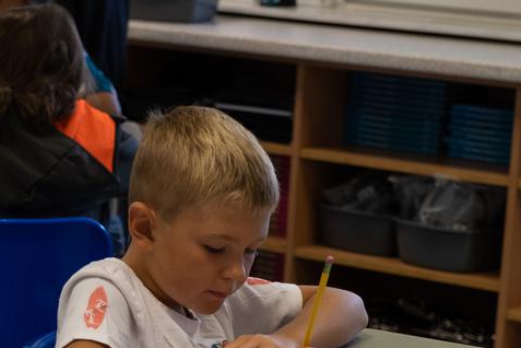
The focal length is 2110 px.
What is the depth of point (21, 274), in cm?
276.7
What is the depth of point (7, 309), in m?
2.79
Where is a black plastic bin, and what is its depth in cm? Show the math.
Location: (448, 247)
Edge pixels: (397, 241), (499, 253)
Size in the image = √((499 - 397)² + (253 - 241)²) = 103 px
Actual size ≈ 19.1 cm
Depth = focal length × actual size / size in the image = 2110 × 19.1 / 103 = 391.3 cm
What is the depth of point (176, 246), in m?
2.23
